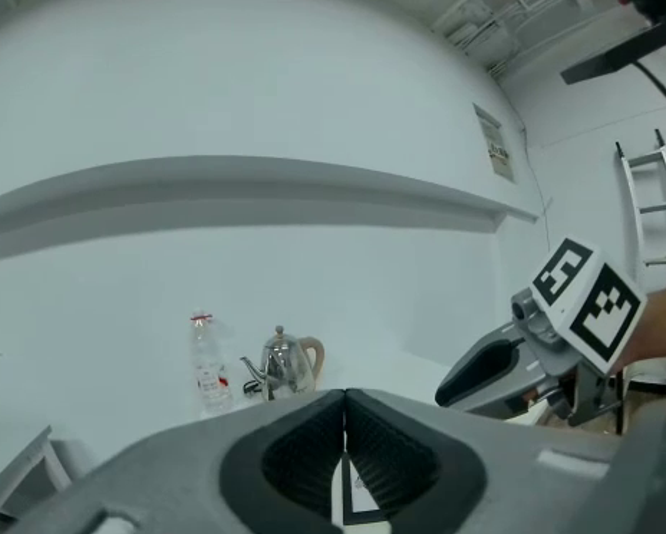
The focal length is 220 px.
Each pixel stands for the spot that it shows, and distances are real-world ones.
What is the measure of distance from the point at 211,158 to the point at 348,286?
0.624 m

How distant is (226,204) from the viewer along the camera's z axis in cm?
69.5

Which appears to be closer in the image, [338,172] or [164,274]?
[164,274]

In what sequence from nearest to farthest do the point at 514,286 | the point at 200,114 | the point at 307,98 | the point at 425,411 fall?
the point at 425,411 < the point at 200,114 < the point at 307,98 < the point at 514,286

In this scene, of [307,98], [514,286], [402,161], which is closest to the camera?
[307,98]

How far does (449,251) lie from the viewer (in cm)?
106.8

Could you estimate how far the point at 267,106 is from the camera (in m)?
0.610

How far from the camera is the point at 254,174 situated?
0.687 m

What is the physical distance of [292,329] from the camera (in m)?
0.733

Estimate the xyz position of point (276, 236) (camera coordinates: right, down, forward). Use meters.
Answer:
(-0.197, -0.109, 0.748)

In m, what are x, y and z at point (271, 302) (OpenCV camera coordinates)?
(-0.208, 0.118, 0.719)

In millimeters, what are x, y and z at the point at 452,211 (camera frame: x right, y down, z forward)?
(668, -324, 1112)

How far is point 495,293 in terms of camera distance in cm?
122.5

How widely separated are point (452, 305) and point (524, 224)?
1.053 m

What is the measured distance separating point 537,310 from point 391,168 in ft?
2.433

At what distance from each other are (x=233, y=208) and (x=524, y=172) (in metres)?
2.125

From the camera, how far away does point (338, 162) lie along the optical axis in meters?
0.684

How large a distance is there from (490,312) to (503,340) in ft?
4.400

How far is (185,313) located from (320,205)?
1.970 feet

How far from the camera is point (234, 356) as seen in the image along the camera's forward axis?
0.651 metres

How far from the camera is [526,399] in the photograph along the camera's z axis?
0.110 metres
